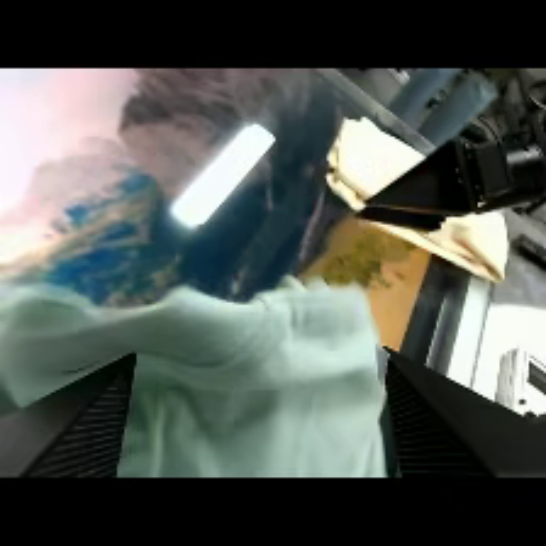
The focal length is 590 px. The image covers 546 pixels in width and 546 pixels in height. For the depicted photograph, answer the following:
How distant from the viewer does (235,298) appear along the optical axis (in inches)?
26.17

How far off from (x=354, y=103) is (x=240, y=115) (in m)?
0.263

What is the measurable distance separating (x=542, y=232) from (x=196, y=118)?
698 mm

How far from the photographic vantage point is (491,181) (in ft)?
1.902

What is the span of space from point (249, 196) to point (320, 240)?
11.4 centimetres

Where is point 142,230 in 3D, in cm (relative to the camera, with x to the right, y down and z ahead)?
(-12.4, -5.8, 64.8)

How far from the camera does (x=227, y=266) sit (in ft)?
2.240

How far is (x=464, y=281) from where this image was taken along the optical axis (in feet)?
2.956

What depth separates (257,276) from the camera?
0.698m

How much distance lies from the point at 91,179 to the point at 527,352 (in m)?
0.647

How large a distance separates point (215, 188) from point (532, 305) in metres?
0.572

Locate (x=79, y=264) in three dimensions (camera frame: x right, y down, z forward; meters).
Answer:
(-0.176, -0.018, 0.587)

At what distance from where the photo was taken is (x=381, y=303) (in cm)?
78.7

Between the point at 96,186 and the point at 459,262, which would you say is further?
the point at 459,262

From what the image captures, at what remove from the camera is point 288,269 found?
2.404 ft

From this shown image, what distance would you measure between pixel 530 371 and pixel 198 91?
615mm

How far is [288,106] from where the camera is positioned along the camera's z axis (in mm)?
911

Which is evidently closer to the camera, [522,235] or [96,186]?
[96,186]

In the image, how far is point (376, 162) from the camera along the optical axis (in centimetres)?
89.5

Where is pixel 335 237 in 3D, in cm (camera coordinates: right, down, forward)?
(11.1, -6.2, 80.9)
